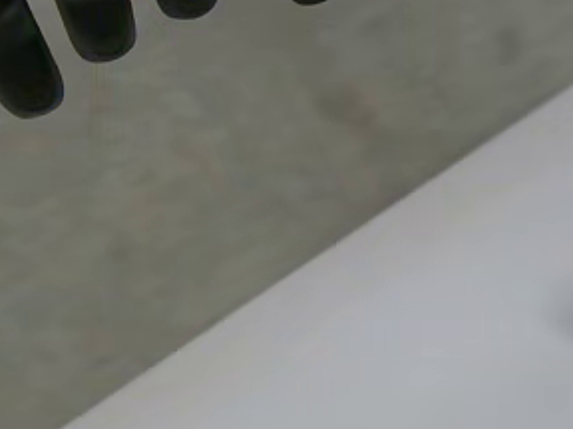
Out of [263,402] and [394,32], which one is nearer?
[263,402]

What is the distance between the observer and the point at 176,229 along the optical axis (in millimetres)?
698

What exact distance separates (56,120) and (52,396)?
236 millimetres

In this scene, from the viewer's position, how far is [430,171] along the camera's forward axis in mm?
757

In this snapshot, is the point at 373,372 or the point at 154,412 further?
the point at 154,412

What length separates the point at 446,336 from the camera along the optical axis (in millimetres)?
488

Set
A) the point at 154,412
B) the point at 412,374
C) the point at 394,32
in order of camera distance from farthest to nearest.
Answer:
the point at 394,32
the point at 154,412
the point at 412,374

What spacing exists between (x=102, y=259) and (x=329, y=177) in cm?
21.7

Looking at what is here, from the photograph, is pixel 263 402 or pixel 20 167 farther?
pixel 20 167

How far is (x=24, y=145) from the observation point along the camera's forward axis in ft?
2.17

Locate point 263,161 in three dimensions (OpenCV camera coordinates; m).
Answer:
(-0.020, -0.046, 0.715)

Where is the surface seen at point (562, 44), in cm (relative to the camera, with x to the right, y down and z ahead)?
(27.7, -17.0, 78.5)

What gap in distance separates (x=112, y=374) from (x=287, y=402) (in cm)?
23.1

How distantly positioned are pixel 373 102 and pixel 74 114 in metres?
0.27

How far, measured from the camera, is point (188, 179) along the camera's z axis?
698 millimetres

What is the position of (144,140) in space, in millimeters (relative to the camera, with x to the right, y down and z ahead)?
(-120, -62, 686)

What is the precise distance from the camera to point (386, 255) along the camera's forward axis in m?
0.65

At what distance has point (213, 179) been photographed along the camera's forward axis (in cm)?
70.4

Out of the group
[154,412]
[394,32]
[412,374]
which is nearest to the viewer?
[412,374]

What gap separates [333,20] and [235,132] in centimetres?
13.4

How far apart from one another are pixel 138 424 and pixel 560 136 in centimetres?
43.8

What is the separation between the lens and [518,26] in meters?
0.77

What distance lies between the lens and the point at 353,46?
0.73m
